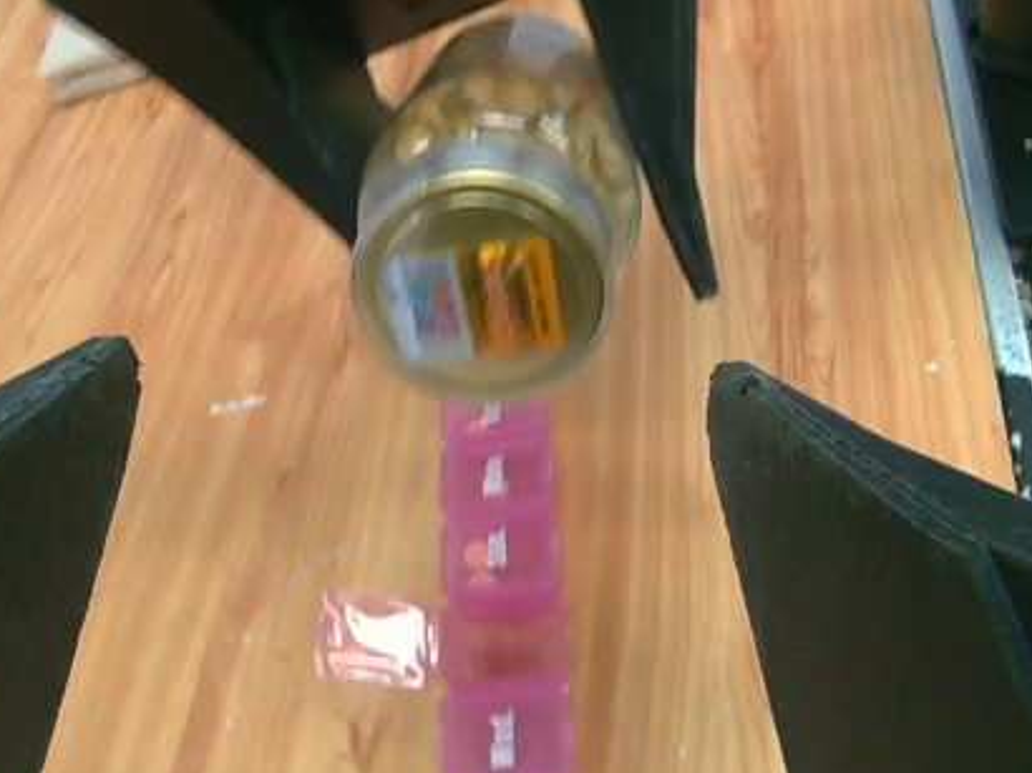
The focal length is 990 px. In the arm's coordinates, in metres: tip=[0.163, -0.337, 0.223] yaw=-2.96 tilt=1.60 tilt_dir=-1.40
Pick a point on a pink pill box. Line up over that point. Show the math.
Pink pill box: pixel (504, 731)
Spot straight below the gripper: (671, 741)
Error right in the picture ≈ -0.045 m
Error up in the picture ≈ 0.000 m
Picture right, in the arm's axes = (cos(yaw), sin(yaw)) = (cos(-2.96), sin(-2.96)) = (-0.984, -0.181)
Picture up, in the arm's axes = (-sin(yaw), cos(yaw)) = (0.181, -0.984)
Move = error right × picture right + error up × picture up = -0.045 × (-0.984, -0.181) + 0.000 × (0.181, -0.984) = (0.044, 0.008) m
Target = tip + move = (0.163, -0.337) + (0.044, 0.008) = (0.207, -0.329) m
Distance to move = √(0.044² + 0.008²) = 0.045 m
Lined up already (within 0.02 m)? 0.045 ≥ 0.02, so no
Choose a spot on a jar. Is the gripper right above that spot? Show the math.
Jar: pixel (499, 212)
Spot straight below the gripper: (671, 741)
Error right in the picture ≈ 0.018 m (measured in the arm's xy plane; from this camera angle, the point appears left of the landing spot)
Error up in the picture ≈ 0.012 m
Picture right, in the arm's axes = (cos(yaw), sin(yaw)) = (cos(-2.96), sin(-2.96)) = (-0.984, -0.181)
Picture up, in the arm's axes = (-sin(yaw), cos(yaw)) = (0.181, -0.984)
Move = error right × picture right + error up × picture up = 0.018 × (-0.984, -0.181) + 0.012 × (0.181, -0.984) = (-0.016, -0.015) m
Target = tip + move = (0.163, -0.337) + (-0.016, -0.015) = (0.147, -0.352) m
Distance to move = √((-0.016)² + (-0.015)²) = 0.022 m
Lined up (within 0.02 m)? 0.022 ≥ 0.02, so no
